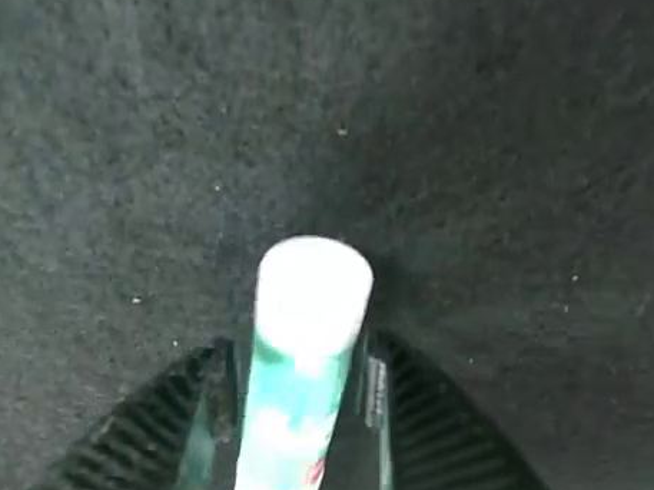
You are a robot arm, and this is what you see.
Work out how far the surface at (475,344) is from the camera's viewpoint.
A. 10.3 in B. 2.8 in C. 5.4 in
C
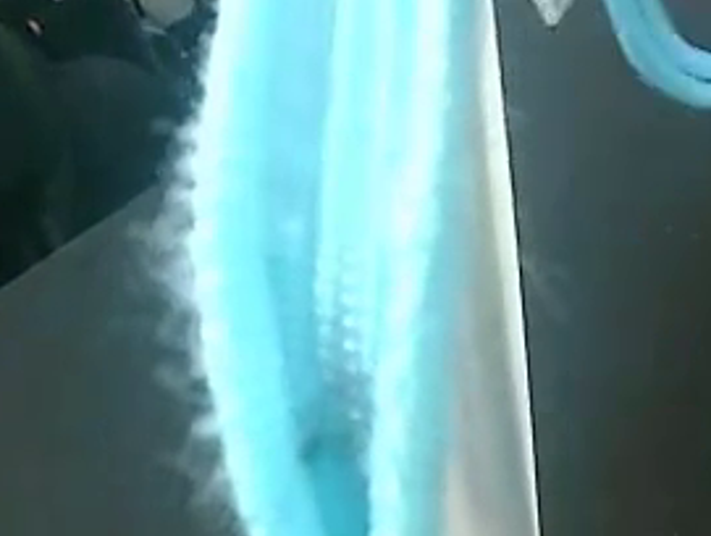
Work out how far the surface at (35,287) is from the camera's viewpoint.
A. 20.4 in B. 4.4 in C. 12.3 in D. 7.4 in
A
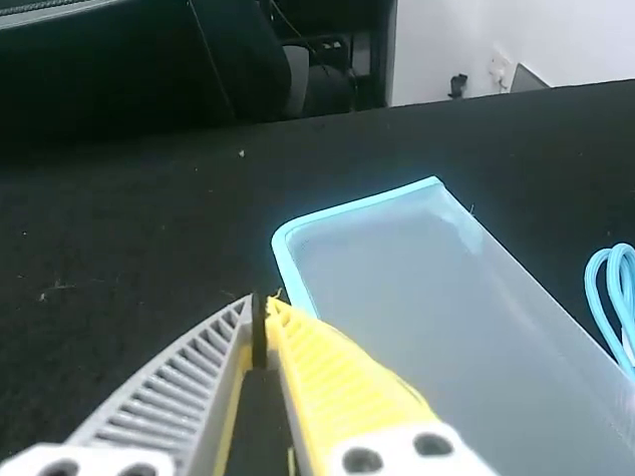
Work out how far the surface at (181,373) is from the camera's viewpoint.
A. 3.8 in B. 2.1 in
A
